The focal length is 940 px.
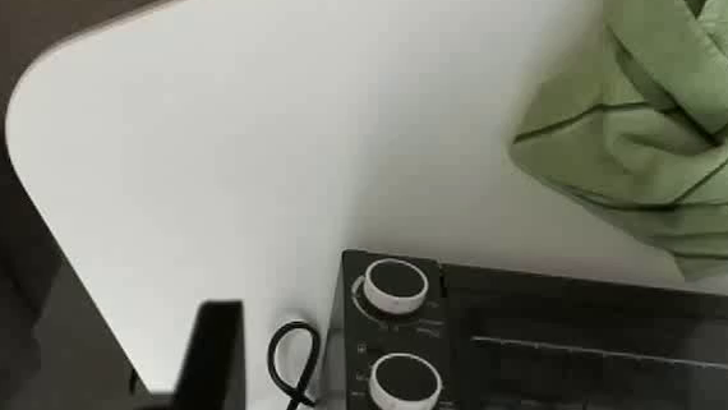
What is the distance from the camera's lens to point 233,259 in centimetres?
68.3

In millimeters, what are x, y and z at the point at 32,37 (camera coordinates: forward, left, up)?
(1329, 475, 240)

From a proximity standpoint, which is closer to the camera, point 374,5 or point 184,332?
point 374,5

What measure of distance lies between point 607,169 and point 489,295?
0.392ft

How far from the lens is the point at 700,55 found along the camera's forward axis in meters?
0.57

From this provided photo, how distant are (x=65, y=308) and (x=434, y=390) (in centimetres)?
125.9

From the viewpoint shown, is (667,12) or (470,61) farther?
(470,61)

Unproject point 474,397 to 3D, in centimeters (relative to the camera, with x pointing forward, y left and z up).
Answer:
(57.4, -6.7, -11.8)

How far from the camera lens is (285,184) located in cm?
65.3

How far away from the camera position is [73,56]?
600mm

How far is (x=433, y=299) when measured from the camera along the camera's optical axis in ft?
2.08

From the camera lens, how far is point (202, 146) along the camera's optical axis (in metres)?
0.64

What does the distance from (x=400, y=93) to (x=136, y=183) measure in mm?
194

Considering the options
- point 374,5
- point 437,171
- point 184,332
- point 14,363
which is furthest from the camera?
point 14,363

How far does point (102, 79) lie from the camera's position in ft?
2.00

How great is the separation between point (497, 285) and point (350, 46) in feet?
0.65

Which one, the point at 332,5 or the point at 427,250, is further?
the point at 427,250

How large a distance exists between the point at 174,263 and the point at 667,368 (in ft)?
1.15

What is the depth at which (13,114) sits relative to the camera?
62.0 centimetres

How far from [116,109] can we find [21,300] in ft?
2.36

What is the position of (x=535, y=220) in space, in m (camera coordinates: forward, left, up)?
(0.677, -0.122, -0.011)

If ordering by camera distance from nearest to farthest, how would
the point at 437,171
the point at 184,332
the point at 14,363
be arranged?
the point at 437,171
the point at 184,332
the point at 14,363

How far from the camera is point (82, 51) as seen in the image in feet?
1.97
